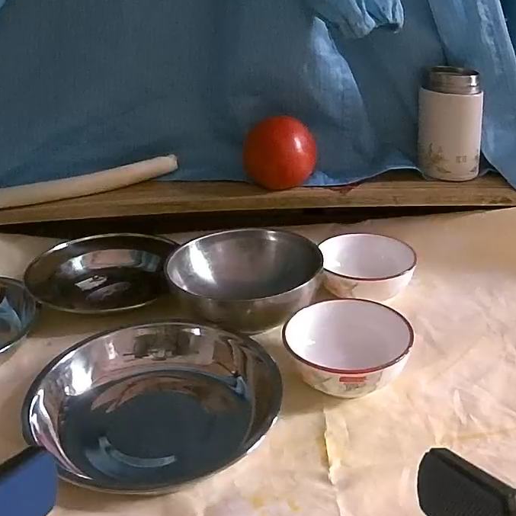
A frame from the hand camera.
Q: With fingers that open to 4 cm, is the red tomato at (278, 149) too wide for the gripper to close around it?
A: Yep
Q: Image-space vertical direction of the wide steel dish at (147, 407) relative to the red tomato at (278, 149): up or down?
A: Down
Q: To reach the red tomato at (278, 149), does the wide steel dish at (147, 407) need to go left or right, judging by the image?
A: Right
